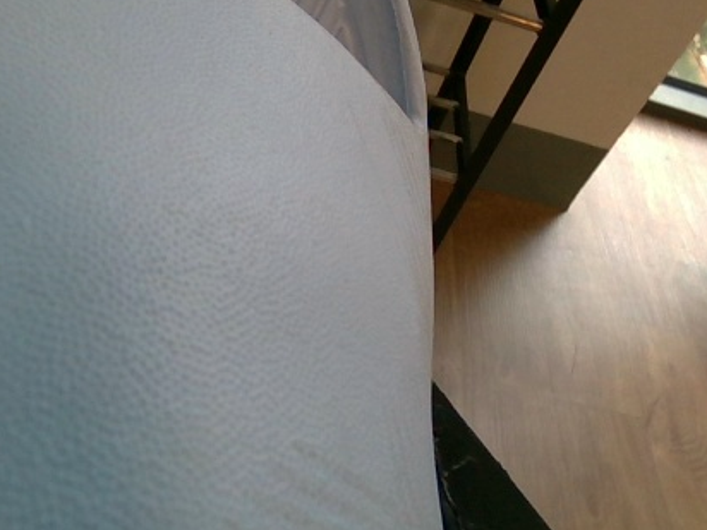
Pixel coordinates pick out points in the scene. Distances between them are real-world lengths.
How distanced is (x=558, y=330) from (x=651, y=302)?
0.543 feet

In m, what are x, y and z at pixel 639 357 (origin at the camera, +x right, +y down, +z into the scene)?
(0.331, 0.107, 0.802)

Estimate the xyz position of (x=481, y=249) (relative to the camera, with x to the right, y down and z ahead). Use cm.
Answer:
(15.6, -1.9, 84.1)

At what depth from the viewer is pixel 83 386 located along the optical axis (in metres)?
0.06

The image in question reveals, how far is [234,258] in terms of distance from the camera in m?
0.06

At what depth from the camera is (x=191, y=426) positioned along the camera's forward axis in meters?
0.06

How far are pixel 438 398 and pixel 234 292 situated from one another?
2.9 centimetres

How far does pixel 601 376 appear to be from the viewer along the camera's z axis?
767 mm

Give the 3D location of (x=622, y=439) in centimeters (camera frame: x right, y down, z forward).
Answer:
(27.9, 18.2, 72.1)

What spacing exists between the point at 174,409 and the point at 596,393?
752 millimetres

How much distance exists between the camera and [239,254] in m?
0.06

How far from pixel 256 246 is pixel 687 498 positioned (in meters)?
0.76

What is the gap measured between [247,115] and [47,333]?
0.03m

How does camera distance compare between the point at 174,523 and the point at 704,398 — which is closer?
the point at 174,523

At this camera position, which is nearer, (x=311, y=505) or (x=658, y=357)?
(x=311, y=505)

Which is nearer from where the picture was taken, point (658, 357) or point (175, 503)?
point (175, 503)

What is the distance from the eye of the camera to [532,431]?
0.69m

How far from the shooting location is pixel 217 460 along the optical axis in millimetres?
62

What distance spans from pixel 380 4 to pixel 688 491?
0.75 meters

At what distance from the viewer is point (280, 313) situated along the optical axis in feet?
0.21

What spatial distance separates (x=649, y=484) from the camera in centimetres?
69.7
